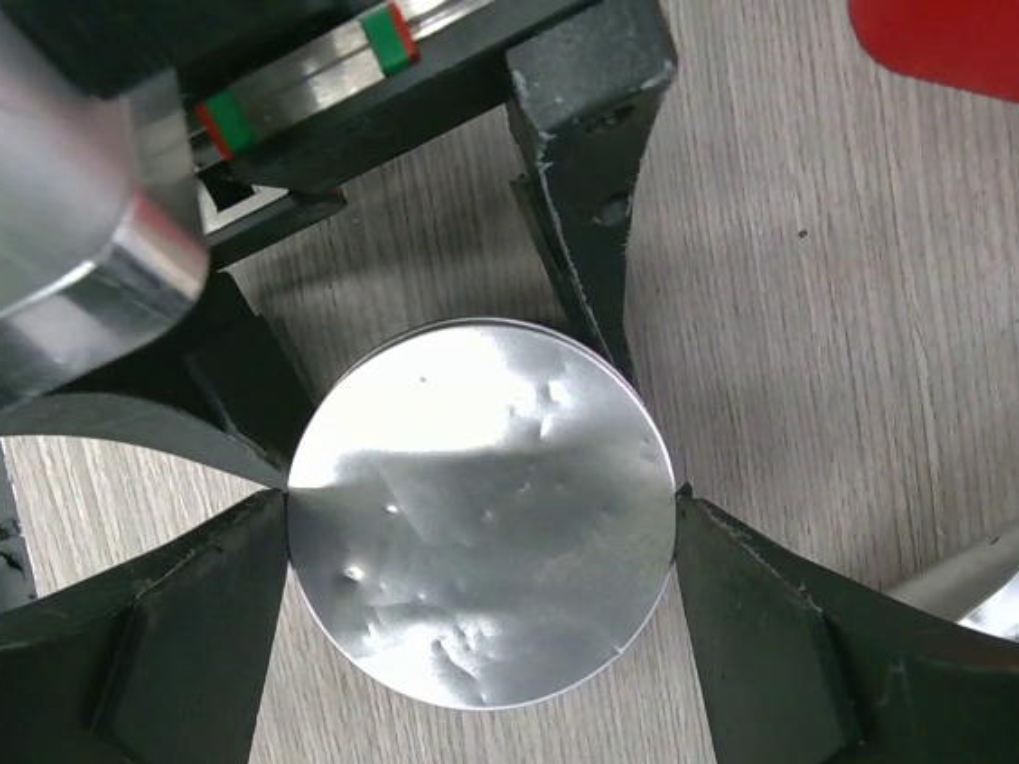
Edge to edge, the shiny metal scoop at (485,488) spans 7.9 centimeters.
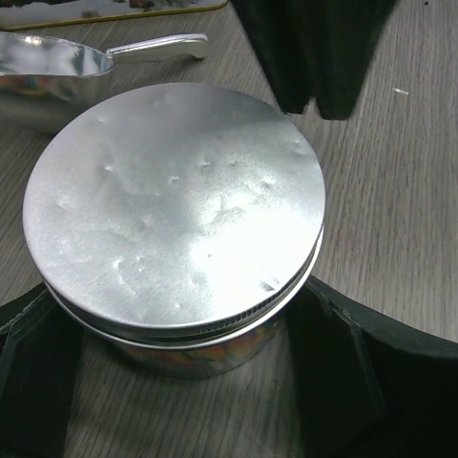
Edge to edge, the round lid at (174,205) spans 7.6 centimeters.
